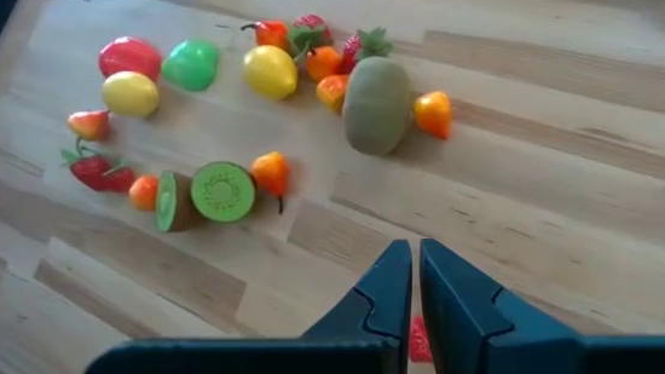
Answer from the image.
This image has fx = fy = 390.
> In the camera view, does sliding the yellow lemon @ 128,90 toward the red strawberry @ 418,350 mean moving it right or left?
Right.
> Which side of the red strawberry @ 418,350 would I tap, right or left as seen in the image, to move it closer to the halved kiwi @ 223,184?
Right.
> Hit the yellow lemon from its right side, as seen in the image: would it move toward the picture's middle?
No.
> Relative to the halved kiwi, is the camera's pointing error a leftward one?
No.
